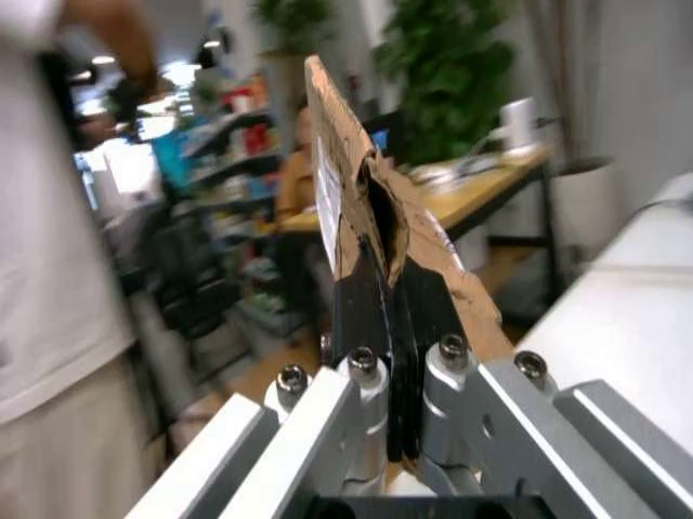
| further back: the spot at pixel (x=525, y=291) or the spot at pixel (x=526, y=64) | The spot at pixel (x=526, y=64). |
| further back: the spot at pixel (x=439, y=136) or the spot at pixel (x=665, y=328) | The spot at pixel (x=439, y=136). |
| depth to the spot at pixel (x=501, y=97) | 2.4 m. |
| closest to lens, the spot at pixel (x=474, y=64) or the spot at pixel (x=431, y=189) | The spot at pixel (x=431, y=189). |
